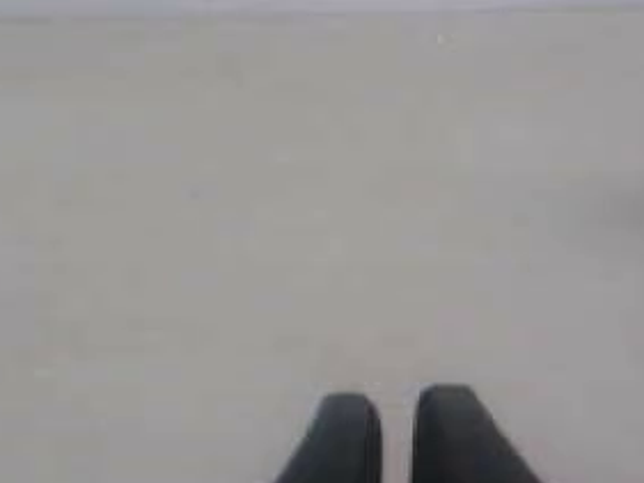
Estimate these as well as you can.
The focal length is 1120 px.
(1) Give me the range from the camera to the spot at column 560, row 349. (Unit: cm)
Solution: The camera is 40.7 cm from the spot at column 560, row 349.
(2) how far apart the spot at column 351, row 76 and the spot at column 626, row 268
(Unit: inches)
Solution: Around 8.4 in, point to point.
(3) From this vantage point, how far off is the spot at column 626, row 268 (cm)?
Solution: Close to 44.6 cm.
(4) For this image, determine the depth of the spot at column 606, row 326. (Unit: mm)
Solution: Close to 417 mm.
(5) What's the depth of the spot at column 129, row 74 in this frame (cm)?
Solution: Depth: 61.8 cm.
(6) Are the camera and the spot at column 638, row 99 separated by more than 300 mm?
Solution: Yes
